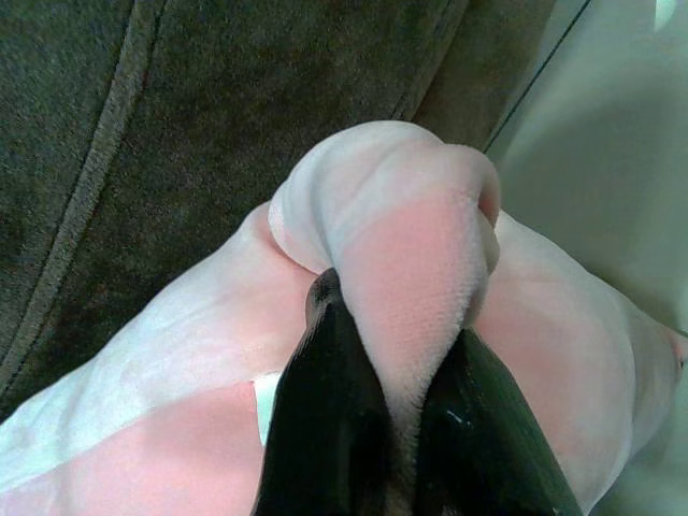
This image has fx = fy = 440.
Seen from the camera, of the surface at (113, 126) and the surface at (557, 41) the further one is the surface at (557, 41).
Seen from the camera, of the surface at (533, 330) and the surface at (288, 284) the further one is the surface at (288, 284).
Seen from the camera, of the surface at (175, 137) and the surface at (140, 48) the further one is the surface at (175, 137).
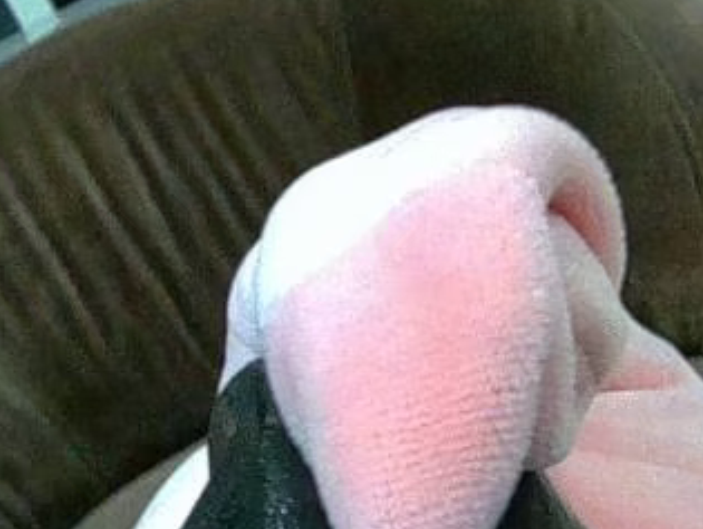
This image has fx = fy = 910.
Seen from the camera, of the surface at (610, 242) and the surface at (56, 425) the further one is the surface at (56, 425).
Seen from the camera, of the surface at (376, 21) and the surface at (534, 320) the further one is the surface at (376, 21).
Seen from the camera, of the surface at (284, 313) and the surface at (666, 237) the further one is the surface at (666, 237).
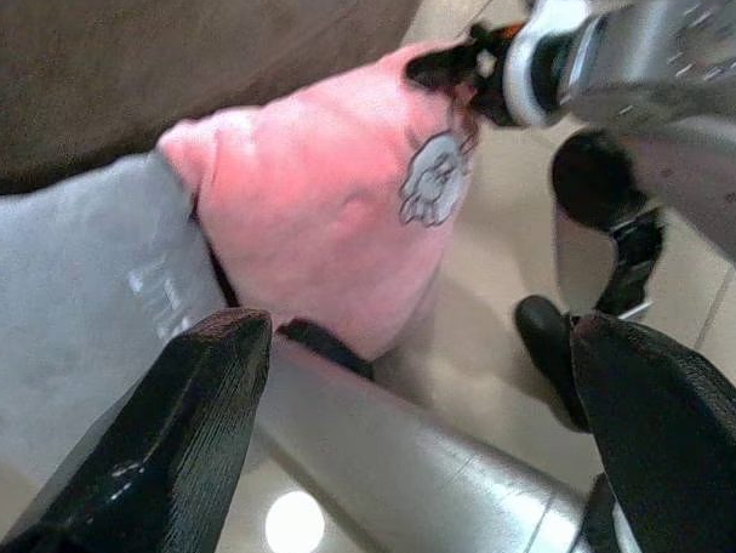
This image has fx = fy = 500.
Seen from the camera, of the surface at (336, 306) and the surface at (26, 520) the further one is the surface at (336, 306).
Seen from the camera, of the surface at (382, 239) and the surface at (261, 50) the further one is the surface at (382, 239).
